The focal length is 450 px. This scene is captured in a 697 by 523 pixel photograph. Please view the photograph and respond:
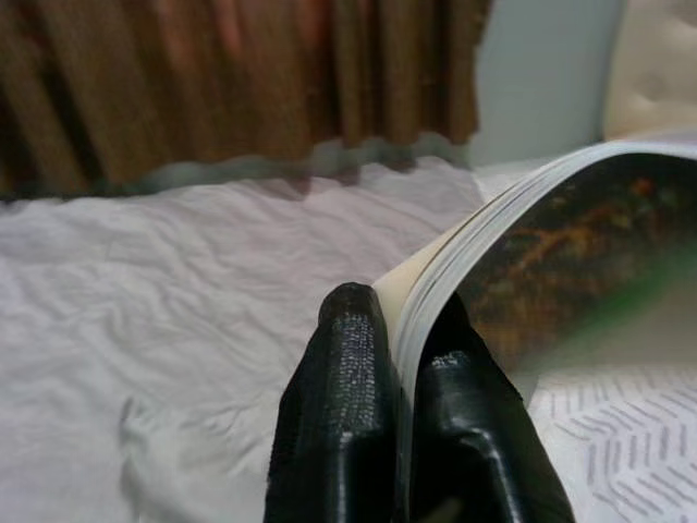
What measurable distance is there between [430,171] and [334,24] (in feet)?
1.32

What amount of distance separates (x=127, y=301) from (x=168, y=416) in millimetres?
320

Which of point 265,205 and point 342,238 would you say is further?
point 265,205

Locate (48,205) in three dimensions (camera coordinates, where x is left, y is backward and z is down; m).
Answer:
(0.710, -1.021, -0.133)

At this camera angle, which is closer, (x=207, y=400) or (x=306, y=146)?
(x=207, y=400)

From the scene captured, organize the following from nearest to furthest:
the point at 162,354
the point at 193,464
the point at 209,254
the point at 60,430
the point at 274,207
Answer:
the point at 193,464 → the point at 60,430 → the point at 162,354 → the point at 209,254 → the point at 274,207

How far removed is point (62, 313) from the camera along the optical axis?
0.70 m

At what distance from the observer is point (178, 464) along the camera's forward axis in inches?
15.70

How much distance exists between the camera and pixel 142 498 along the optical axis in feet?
1.23

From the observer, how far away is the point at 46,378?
570mm

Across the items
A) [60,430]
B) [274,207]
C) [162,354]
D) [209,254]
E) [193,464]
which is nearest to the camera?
[193,464]

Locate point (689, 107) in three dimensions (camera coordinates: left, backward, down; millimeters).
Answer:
(-700, -893, -319)

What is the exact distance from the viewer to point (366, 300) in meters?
0.08

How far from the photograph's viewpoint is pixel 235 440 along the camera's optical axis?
437 mm

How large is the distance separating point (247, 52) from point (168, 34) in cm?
18.2

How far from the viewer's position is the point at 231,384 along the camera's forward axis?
551mm

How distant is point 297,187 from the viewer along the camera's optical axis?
1088 millimetres

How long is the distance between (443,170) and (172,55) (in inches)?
26.65

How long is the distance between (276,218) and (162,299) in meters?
0.32

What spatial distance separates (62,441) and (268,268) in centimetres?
40.2

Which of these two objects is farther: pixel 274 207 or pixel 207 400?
pixel 274 207

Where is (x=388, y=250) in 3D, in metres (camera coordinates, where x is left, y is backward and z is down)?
(-0.069, -0.810, -0.022)

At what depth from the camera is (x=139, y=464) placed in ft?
1.30
